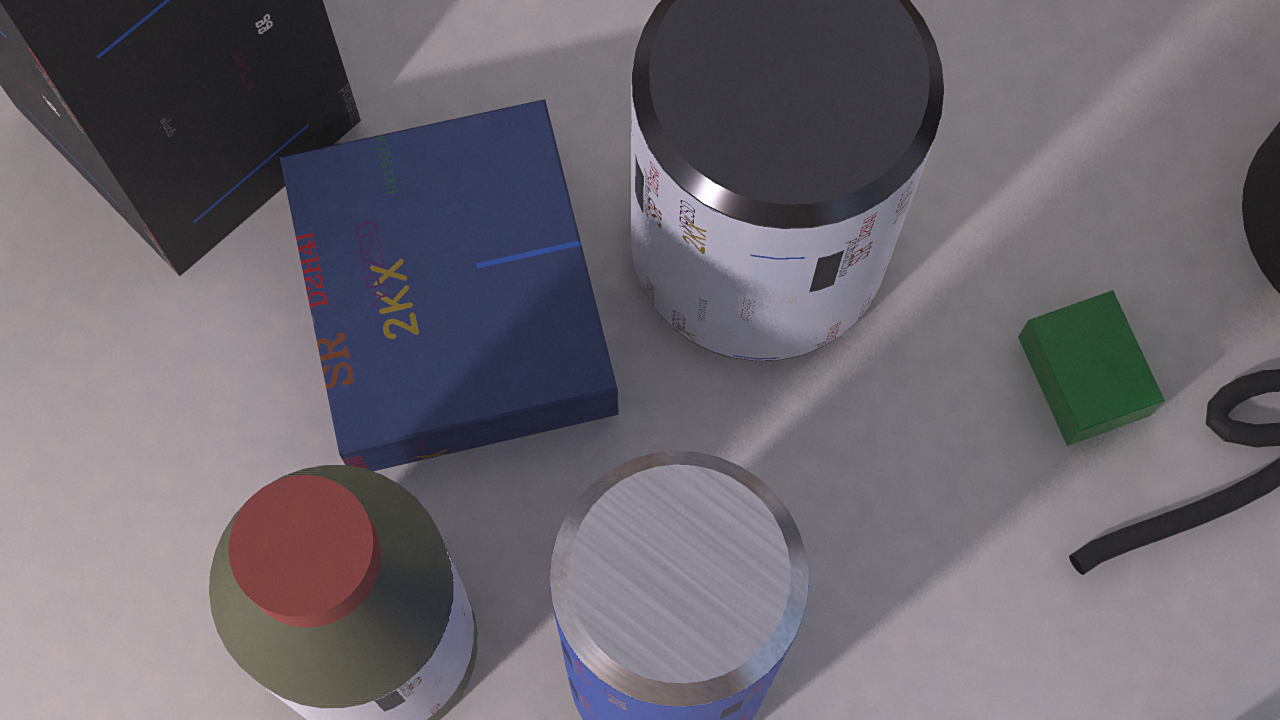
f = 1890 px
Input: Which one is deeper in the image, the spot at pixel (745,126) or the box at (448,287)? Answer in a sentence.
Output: The box at (448,287) is deeper.
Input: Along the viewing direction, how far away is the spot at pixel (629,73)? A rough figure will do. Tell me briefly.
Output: About 56 cm.
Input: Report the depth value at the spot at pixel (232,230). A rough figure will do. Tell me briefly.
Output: About 55 cm.
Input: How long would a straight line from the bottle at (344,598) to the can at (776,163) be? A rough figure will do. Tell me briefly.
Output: About 14 cm, straight-line.
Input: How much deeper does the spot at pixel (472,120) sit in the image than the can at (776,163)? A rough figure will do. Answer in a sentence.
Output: The spot at pixel (472,120) sits 10 cm further back.
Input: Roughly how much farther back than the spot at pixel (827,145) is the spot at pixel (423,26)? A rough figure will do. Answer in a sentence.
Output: Depth difference is 13 cm.
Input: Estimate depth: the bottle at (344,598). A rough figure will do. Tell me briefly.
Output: 39 cm, roughly.
